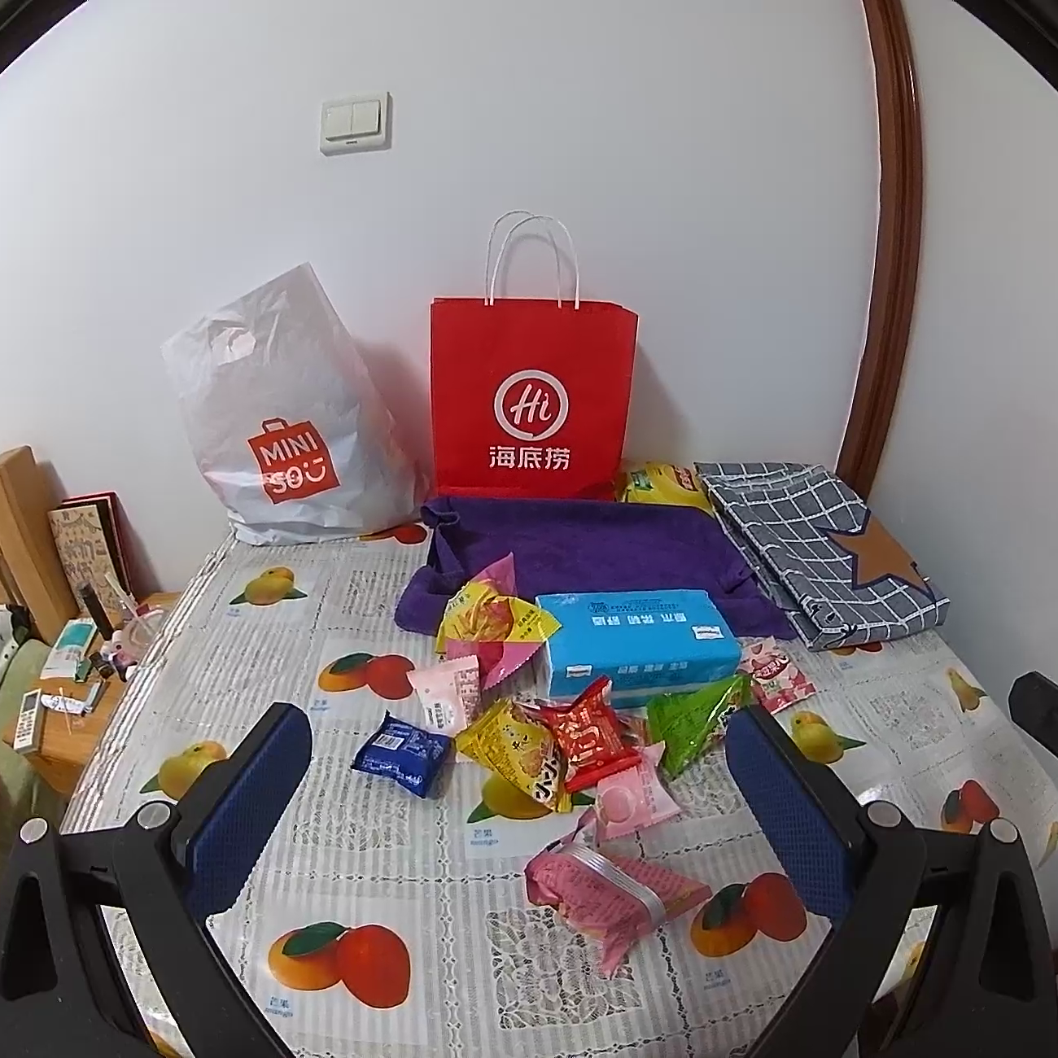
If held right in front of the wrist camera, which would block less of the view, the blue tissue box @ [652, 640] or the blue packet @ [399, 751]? the blue packet
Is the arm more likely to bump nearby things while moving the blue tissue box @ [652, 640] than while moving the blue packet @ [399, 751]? yes
